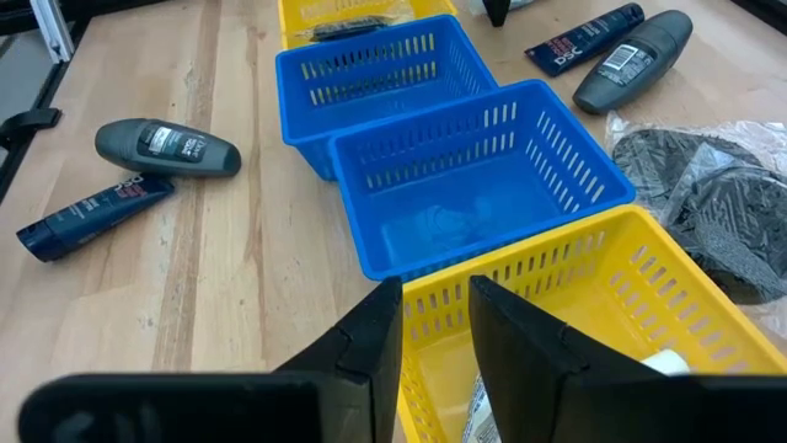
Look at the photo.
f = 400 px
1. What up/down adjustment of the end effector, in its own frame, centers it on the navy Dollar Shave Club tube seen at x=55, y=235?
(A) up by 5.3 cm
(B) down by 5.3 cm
B
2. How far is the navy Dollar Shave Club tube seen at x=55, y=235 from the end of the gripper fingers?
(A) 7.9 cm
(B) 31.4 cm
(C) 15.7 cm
B
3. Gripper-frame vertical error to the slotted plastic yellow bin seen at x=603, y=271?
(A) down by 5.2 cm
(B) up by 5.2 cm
A
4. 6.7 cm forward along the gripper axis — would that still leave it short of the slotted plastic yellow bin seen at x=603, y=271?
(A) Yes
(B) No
A
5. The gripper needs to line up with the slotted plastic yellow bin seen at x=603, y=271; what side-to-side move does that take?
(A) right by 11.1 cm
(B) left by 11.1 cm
A
